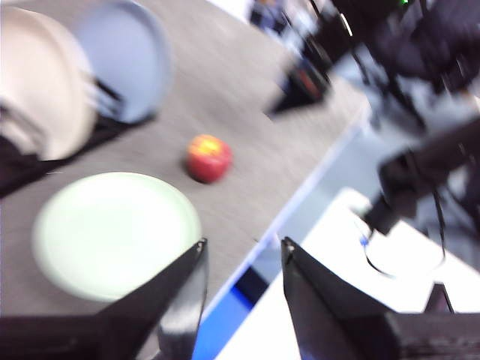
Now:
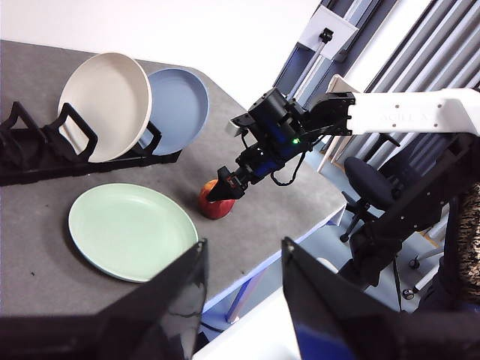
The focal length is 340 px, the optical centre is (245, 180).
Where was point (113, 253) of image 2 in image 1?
[101, 266]
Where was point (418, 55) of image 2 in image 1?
out of view
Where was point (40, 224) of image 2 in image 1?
[11, 257]
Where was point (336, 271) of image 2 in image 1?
[364, 199]
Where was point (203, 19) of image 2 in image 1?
out of view
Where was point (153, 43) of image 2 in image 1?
out of view
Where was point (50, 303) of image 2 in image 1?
hidden
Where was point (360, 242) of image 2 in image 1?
[387, 176]
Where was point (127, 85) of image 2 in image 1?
[54, 51]
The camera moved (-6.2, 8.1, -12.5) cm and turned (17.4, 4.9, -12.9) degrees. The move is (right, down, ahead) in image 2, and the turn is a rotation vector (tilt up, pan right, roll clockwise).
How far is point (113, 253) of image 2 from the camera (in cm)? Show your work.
In image 1: (101, 266)
Lens distortion: small
Without the rotation = (101, 266) rotated by (-17.4, -4.9, 12.9) degrees = (13, 349)
Disparity in x = 13 − 113 = -100 px
Pixels from centre = 13 − 245 = -232 px
Depth = (focal length × move right − pixels from centre × move ahead) / disparity = (340 × (-6.2) − (-232) × (-12.5)) / (-100) = (-2108 − 2900) / (-100) = -5008 / (-100) = 50.1 cm
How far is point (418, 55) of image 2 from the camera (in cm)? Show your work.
In image 1: out of view, so can't triangulate
Depth ≈ 286.0 cm
